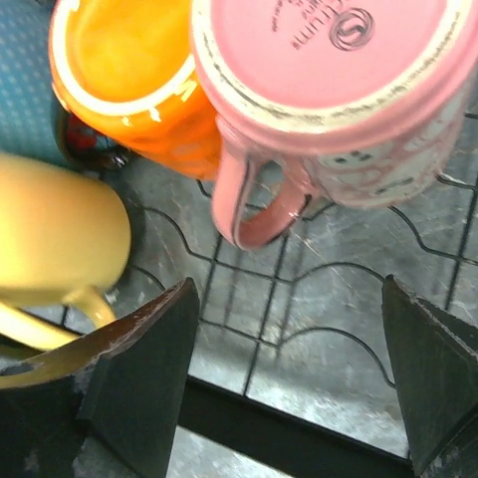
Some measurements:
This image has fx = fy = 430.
If the frame were rotated by two half-turns, where would the pink mug at pixel (338, 77) sit relative to the yellow cup at pixel (4, 229), right or left?
A: right B: left
A: right
If this photo were printed on thin paper and held up to a light, would the pink mug at pixel (338, 77) look to the right or left of the yellow cup at pixel (4, 229) when seen from the front?
A: right B: left
A: right
Suppose the pink mug at pixel (338, 77) were placed in the yellow cup at pixel (4, 229)'s spot. Would it appear larger in the camera image than it does now?
A: yes B: no
B: no
If the two objects were actually the same size, which would look smaller in the image, the pink mug at pixel (338, 77) or the yellow cup at pixel (4, 229)?
A: the yellow cup B: the pink mug
A: the yellow cup
